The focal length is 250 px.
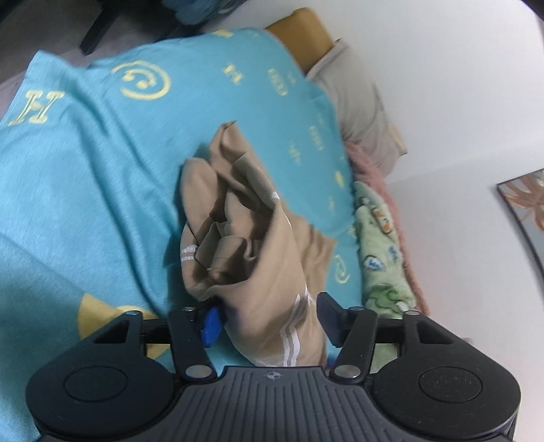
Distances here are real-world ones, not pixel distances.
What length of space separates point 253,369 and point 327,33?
124.1 cm

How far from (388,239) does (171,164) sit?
784 mm

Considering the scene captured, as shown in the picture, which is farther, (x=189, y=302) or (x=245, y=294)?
(x=189, y=302)

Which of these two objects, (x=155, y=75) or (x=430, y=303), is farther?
(x=430, y=303)

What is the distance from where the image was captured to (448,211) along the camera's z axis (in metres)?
1.056

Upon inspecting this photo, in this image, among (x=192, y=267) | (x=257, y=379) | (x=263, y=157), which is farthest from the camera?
(x=263, y=157)

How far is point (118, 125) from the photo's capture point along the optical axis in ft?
0.530

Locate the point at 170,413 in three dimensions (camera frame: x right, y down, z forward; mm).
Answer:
(-23, 39, 43)

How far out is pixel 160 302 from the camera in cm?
15.8

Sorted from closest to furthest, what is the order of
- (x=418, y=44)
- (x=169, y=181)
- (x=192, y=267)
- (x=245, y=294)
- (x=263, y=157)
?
(x=245, y=294) < (x=192, y=267) < (x=169, y=181) < (x=263, y=157) < (x=418, y=44)

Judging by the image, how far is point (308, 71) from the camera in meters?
0.837

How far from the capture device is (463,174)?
110.8 cm

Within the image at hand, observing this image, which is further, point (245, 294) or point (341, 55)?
point (341, 55)

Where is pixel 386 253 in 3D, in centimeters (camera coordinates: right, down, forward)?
(36.6, 4.8, 76.9)

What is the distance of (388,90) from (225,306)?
4.223 feet

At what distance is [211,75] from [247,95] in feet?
0.274

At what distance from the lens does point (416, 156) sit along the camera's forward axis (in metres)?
1.223

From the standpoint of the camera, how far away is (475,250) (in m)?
0.859

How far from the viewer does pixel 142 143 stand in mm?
179

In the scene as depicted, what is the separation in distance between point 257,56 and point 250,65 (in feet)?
0.298

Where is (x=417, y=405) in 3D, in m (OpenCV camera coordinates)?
(0.033, 0.039, 0.043)

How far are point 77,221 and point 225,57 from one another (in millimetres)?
387

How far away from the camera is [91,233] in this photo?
130 mm
